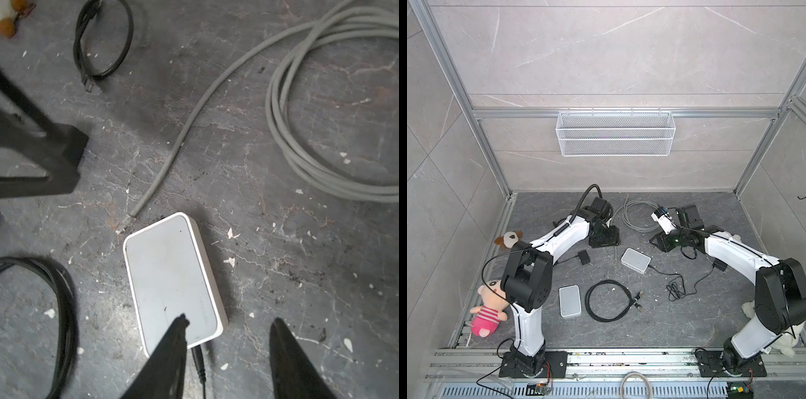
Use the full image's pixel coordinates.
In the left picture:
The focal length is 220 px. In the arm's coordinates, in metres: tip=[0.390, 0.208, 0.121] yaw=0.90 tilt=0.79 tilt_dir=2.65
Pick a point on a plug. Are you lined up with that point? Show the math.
Plug: pixel (126, 223)
Spot straight below the gripper: (249, 300)
Offset right in the image ≈ -0.129 m
Offset up in the image ≈ 0.070 m
Image right, in the arm's axes = (cos(yaw), sin(yaw)) = (cos(0.90), sin(0.90)) = (0.622, 0.783)
Image up, in the arm's axes = (-sin(yaw), cos(yaw)) = (-0.783, 0.622)
Move = offset right × image right + offset up × image up = -0.129 × (0.622, 0.783) + 0.070 × (-0.783, 0.622) = (-0.135, -0.057) m
New position = tip + move = (0.390, 0.208) + (-0.135, -0.057) = (0.255, 0.151) m
Distance to move = √((-0.135)² + (-0.057)²) = 0.147 m
Lined up (within 0.02 m)? 0.147 ≥ 0.02, so no
